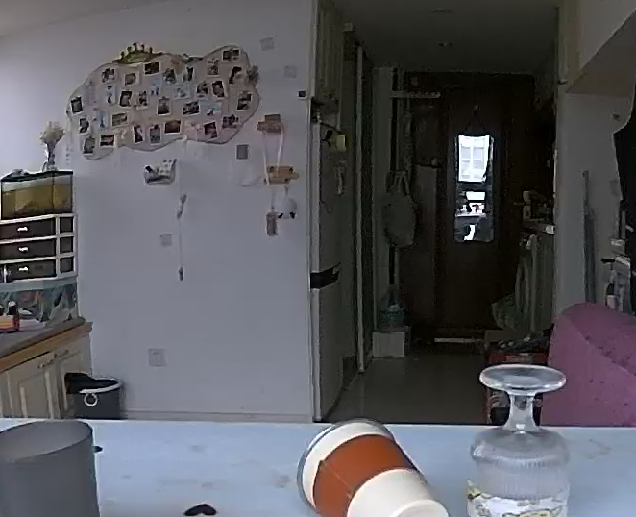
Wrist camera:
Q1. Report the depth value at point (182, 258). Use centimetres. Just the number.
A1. 313.3

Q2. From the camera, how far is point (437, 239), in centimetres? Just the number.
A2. 464.8

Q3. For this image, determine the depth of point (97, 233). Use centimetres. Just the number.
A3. 320.9

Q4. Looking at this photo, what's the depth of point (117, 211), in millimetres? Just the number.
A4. 3185

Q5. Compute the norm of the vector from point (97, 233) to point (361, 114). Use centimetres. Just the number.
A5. 166.1

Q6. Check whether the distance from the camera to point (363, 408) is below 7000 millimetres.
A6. Yep

